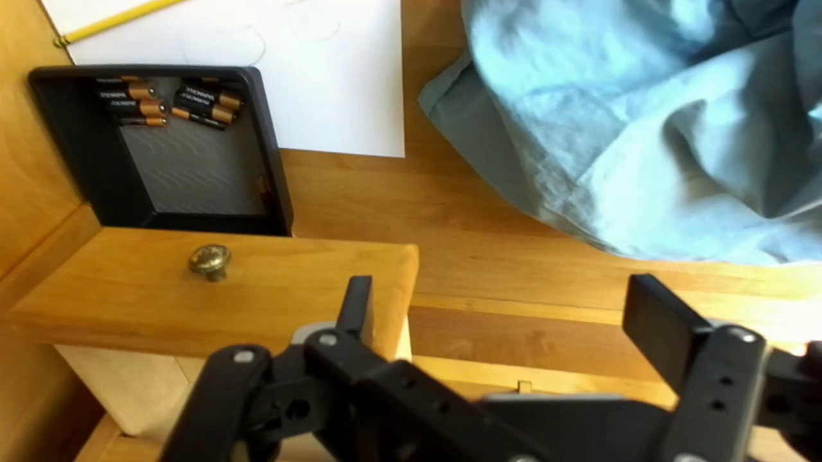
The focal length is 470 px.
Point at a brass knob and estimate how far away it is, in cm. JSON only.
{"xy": [210, 260], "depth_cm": 24.9}
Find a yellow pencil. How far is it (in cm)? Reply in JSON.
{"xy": [122, 21], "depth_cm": 36.0}
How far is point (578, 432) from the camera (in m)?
0.087
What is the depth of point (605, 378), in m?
0.338
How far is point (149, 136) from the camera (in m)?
0.411
